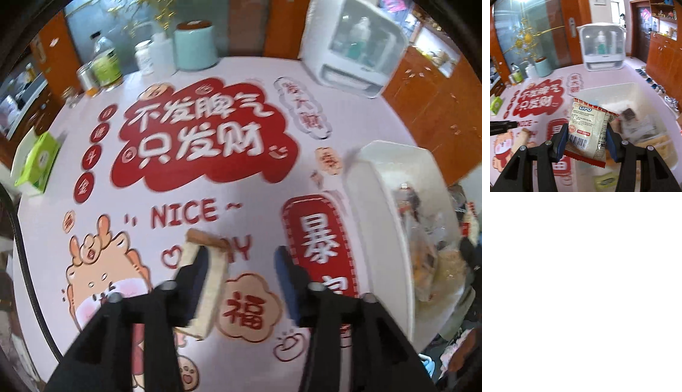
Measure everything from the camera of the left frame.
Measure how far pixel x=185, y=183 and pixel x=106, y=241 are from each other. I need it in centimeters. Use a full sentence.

A string stretched from pixel x=185, y=183 to pixel x=106, y=241 would measure 14.7 cm.

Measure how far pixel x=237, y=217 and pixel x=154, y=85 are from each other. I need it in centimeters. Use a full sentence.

A string stretched from pixel x=237, y=217 to pixel x=154, y=85 would measure 39.0 cm.

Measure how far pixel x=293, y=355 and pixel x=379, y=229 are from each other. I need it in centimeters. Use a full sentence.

A string stretched from pixel x=293, y=355 to pixel x=379, y=229 would measure 19.8 cm.

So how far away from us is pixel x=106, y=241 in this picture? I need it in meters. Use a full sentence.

Relative to the camera, pixel x=106, y=241 sits at a depth of 0.212 m.

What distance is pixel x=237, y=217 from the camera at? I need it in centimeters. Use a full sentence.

In camera coordinates, pixel x=237, y=217 has a depth of 23.9 cm.

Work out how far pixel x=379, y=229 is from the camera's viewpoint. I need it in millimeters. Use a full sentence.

The range from the camera to pixel x=379, y=229 is 190 mm.

